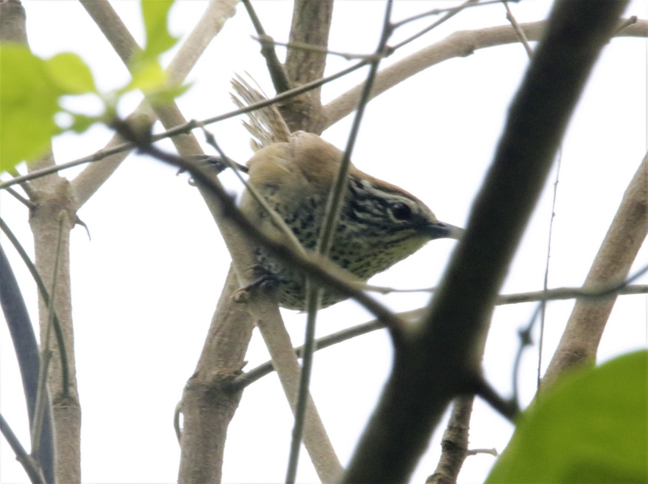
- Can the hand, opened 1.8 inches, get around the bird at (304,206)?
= nope
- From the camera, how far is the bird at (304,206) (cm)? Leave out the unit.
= 48.2
